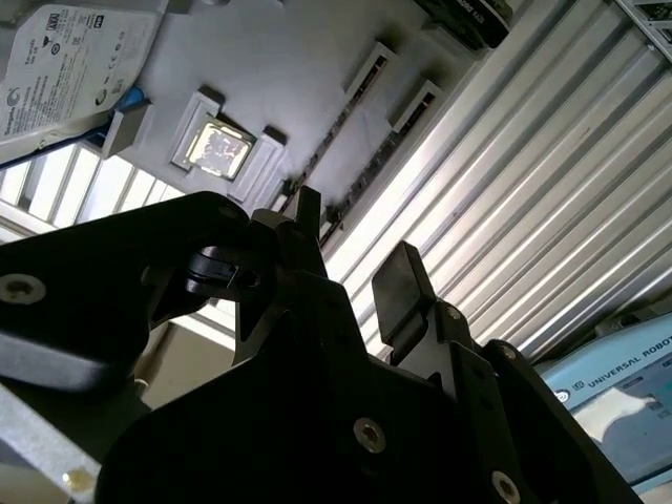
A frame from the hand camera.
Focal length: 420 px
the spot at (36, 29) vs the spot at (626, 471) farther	spot at (626, 471)
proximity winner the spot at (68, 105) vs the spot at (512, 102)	spot at (68, 105)
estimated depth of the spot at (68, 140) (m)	0.221
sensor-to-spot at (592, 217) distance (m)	0.316
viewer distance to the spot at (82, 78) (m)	0.197
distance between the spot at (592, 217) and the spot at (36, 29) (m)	0.353
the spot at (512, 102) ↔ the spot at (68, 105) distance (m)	0.260
